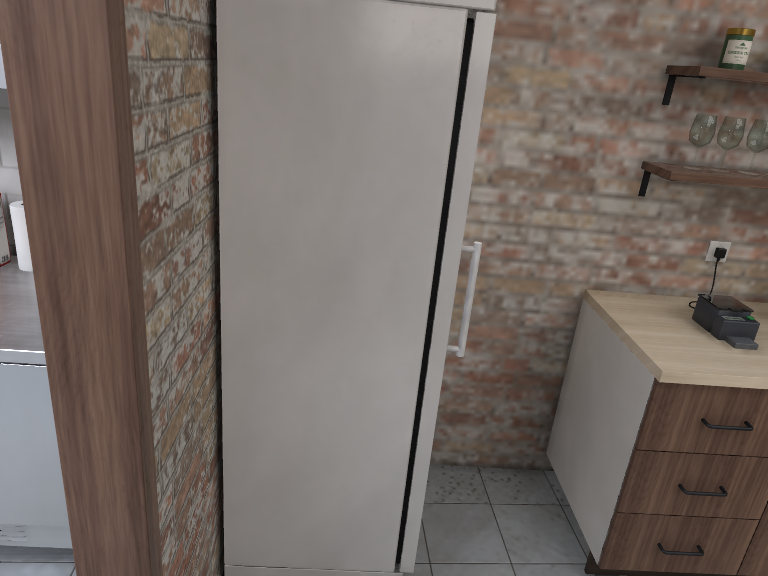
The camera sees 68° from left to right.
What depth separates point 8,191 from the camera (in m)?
2.087

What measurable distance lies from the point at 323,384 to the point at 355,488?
38.0 centimetres

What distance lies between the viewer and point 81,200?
846 millimetres

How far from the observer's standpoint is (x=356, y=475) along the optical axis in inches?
68.70

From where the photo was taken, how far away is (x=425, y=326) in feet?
5.136

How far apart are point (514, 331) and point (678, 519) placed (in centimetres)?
86.7

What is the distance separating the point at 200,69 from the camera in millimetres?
1248

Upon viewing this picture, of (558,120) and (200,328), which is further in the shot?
(558,120)

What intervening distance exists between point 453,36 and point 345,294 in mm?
679

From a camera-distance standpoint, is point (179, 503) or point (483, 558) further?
point (483, 558)

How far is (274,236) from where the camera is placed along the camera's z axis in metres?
1.457

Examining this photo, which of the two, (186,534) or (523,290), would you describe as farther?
(523,290)

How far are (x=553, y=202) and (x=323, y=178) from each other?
3.594 feet

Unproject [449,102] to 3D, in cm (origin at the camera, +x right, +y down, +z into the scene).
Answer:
(15.4, -43.6, 134.9)

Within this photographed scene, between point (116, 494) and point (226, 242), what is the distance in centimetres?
64.8

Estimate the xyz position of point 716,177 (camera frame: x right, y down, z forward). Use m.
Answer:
(1.115, -0.371, 1.925)

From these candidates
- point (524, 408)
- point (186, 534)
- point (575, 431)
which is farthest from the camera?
point (524, 408)

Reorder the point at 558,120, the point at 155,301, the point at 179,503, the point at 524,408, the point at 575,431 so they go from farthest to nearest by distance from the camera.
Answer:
the point at 524,408 > the point at 575,431 > the point at 558,120 > the point at 179,503 > the point at 155,301

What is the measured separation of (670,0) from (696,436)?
143.3 centimetres

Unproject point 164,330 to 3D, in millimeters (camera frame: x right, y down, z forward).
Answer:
(-433, 84, 1133)

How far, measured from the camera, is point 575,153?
6.887 ft

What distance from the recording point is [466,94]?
1.343 meters

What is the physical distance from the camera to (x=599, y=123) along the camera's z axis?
2.062m
